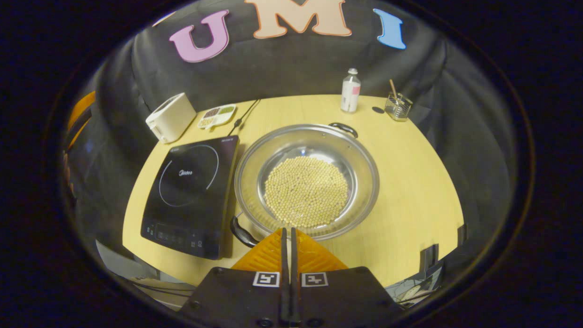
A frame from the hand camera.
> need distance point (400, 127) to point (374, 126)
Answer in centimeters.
12.5
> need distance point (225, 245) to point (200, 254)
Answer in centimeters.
6.5
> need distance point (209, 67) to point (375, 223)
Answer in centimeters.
83.1
